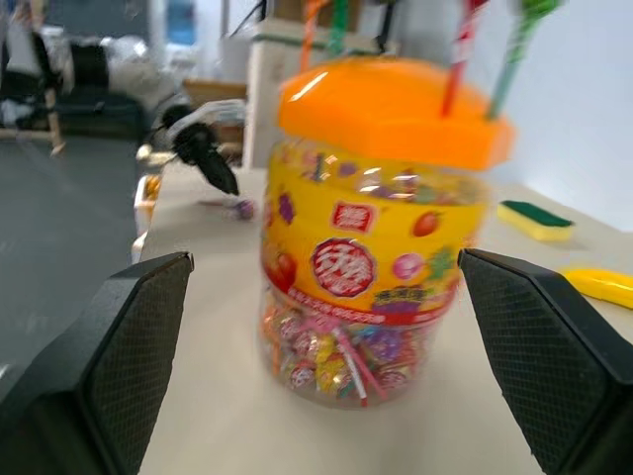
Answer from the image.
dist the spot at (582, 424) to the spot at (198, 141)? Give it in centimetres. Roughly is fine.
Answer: About 50 cm
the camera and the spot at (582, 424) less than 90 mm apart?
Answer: Yes
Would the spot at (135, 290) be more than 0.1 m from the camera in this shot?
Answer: No
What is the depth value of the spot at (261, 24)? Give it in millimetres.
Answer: About 1003 mm
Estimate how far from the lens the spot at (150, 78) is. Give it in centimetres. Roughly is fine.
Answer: About 46 cm
